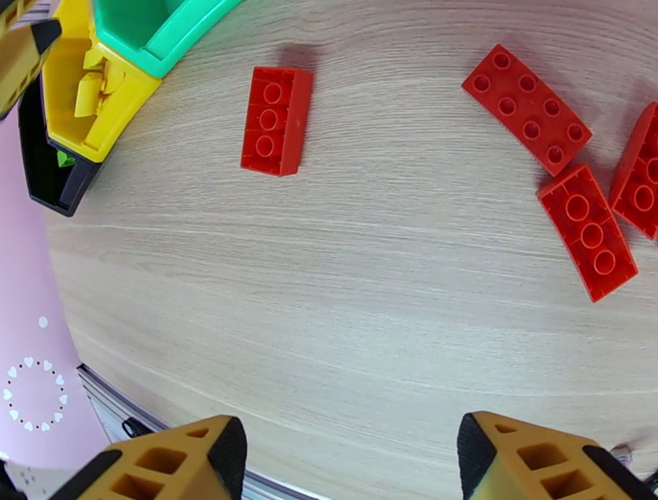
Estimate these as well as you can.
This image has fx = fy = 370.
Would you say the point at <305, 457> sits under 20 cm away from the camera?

No

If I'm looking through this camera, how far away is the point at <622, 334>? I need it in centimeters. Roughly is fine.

Somewhere near 16 cm.

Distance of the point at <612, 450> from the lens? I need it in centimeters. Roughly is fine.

About 17 cm.

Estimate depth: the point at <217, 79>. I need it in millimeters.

The camera is 236 mm from the point at <217, 79>.

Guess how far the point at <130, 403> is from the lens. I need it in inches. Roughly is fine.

Estimated at 19 in.

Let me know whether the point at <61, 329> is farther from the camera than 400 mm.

Yes

